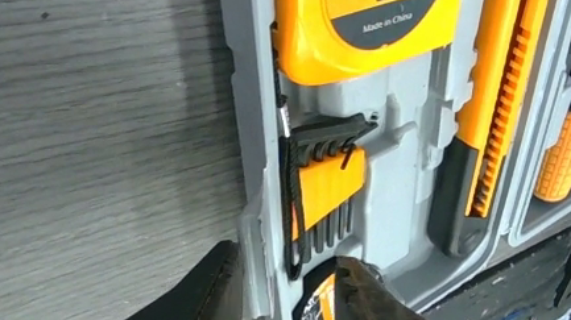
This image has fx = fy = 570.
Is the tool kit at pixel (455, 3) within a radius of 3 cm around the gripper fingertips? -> no
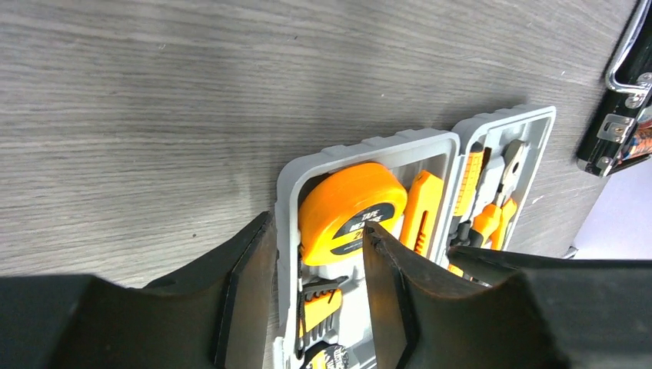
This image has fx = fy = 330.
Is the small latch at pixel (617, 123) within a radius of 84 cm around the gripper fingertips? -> yes
